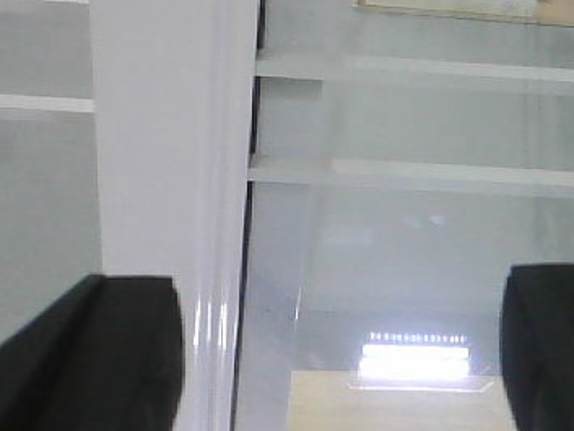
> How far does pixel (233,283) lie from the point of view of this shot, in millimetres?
Around 478 mm.
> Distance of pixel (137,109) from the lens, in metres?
It's about 0.407 m away.
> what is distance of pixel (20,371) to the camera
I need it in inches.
Roughly 3.6 in from the viewpoint.
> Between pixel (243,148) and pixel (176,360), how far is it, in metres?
approx 0.308 m
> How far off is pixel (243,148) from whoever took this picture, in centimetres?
Maybe 41.8 cm.
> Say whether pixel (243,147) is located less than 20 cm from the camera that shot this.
No.
